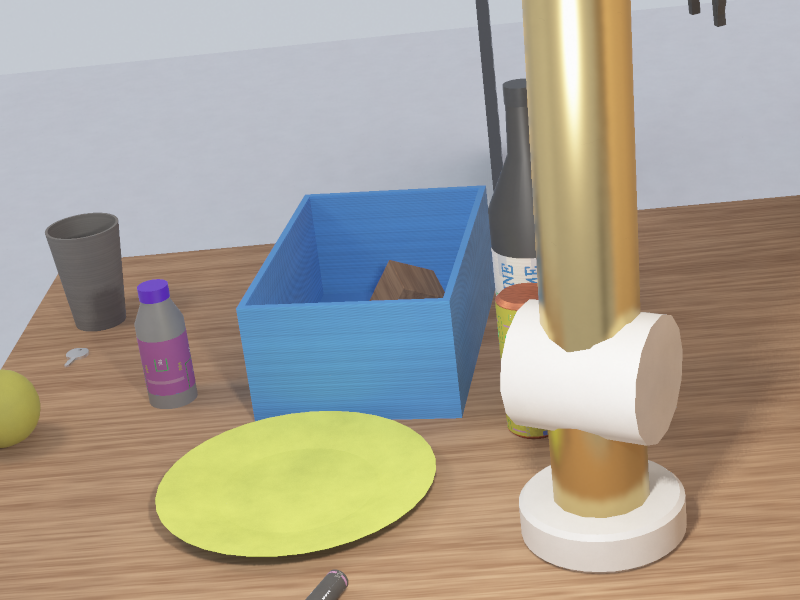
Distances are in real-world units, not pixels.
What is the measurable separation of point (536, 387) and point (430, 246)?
0.558 metres

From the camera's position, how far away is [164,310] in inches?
59.87

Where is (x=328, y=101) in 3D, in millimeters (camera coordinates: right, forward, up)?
(-238, 5244, 661)

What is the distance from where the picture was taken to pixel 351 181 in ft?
14.685

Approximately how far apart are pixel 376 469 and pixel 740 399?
341mm

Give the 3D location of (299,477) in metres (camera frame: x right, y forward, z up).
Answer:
(-0.089, 1.391, -0.157)

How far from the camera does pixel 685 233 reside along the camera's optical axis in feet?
5.960

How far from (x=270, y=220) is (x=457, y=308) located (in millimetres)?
2832

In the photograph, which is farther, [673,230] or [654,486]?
[673,230]

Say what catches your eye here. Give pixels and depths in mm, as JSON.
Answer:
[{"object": "bottle", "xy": [164, 347], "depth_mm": 1525}, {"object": "cup", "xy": [90, 268], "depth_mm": 1711}]

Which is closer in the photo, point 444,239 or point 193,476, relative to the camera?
point 193,476

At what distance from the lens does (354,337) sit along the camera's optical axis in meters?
1.449

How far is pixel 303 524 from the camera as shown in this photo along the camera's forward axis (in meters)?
1.317

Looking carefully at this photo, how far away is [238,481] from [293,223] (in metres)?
0.349

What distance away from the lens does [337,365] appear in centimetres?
146.4

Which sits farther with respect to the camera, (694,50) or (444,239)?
(694,50)

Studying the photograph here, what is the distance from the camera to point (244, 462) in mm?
1424

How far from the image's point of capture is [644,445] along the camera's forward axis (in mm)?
1218
